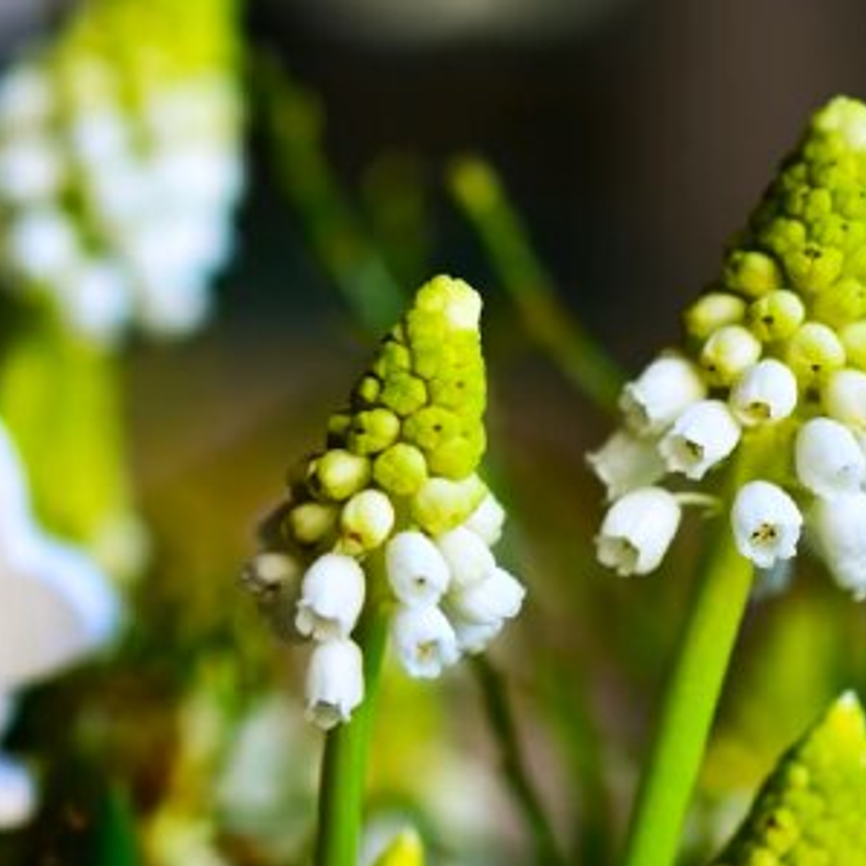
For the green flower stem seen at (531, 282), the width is 0.4 cm.
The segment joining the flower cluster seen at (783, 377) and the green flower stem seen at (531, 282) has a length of 7.4 cm.
